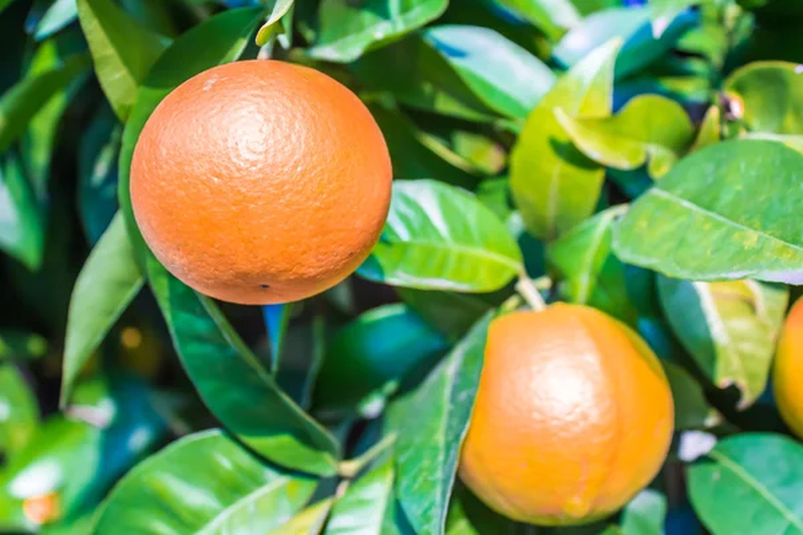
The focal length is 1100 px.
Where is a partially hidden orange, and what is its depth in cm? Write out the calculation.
Location: (261, 181)
Edges: (130, 186), (390, 178)
Span in pixels = √((390 - 130)² + (186 - 178)²) = 260 px
Physical span ≈ 7.7 cm
Depth = focal length · physical span / span in pixels = 1100 · 7.7 / 260 = 32.6 cm
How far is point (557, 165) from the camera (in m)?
0.420
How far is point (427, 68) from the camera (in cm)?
44.5
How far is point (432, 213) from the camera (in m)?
0.424
